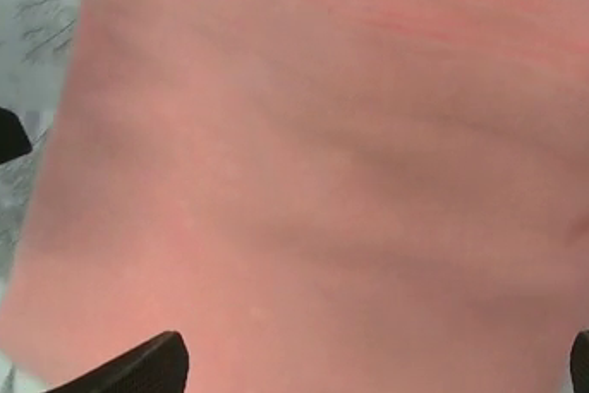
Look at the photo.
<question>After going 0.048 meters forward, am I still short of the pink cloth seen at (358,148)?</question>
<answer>Yes</answer>
